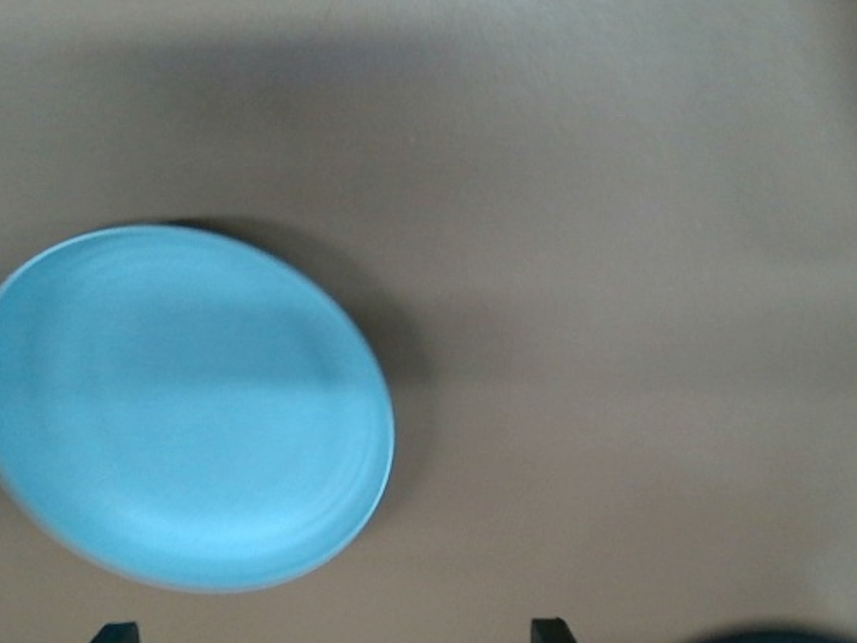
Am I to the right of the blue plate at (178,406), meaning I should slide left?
yes
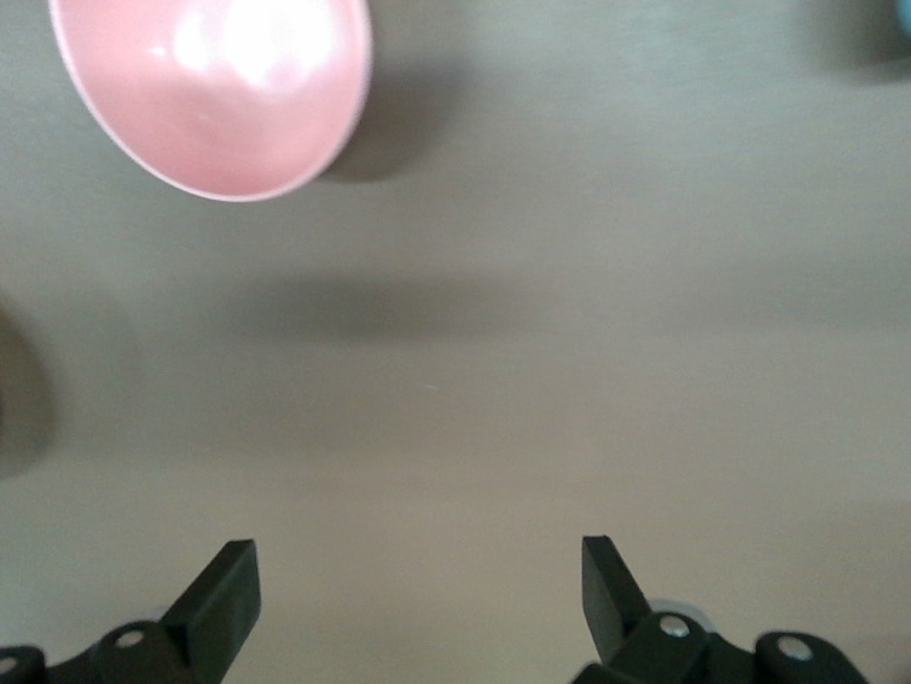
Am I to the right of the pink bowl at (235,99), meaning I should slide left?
yes
